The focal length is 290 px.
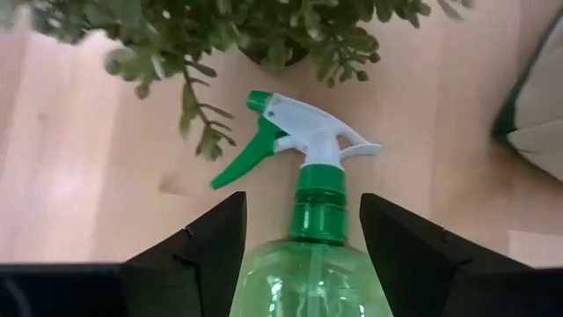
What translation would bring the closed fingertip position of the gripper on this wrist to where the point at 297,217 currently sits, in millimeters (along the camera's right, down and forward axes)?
(-1, 13, 42)

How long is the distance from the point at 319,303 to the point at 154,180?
15.1 centimetres

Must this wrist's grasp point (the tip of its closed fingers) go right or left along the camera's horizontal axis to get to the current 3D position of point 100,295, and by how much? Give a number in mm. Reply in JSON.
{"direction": "left", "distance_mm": 33}

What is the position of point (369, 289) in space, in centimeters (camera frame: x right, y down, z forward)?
(4.0, 5.8, 12.5)

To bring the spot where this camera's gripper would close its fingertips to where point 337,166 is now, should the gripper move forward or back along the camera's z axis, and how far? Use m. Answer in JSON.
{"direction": "forward", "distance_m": 0.061}

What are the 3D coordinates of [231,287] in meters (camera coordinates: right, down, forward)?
(-0.015, 0.040, 0.088)

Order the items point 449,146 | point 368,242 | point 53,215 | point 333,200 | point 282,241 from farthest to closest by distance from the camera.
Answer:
point 53,215 > point 449,146 > point 333,200 > point 282,241 > point 368,242

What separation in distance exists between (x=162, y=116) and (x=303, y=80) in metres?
0.109

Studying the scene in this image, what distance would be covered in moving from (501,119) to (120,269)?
22.0 centimetres

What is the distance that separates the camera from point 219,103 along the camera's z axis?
0.210 metres

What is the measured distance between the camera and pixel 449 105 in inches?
7.33

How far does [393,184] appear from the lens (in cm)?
18.6

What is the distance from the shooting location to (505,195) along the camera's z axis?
0.175m

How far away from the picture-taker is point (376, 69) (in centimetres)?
19.6

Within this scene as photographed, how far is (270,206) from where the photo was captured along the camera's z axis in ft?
0.643

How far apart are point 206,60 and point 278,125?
8.5 centimetres

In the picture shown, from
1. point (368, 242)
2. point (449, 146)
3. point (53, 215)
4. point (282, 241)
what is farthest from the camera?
point (53, 215)

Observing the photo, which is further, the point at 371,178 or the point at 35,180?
the point at 35,180

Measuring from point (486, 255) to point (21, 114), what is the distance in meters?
0.315

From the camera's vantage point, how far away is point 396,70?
0.194 m

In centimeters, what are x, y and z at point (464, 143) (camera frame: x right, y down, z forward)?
(11.9, -0.9, 18.2)

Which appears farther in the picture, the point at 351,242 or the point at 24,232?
the point at 24,232

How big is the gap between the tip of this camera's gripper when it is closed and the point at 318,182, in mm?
52

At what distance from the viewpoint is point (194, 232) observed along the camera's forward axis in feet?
0.242

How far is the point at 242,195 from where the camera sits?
0.105m

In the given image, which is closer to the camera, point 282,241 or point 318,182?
point 282,241
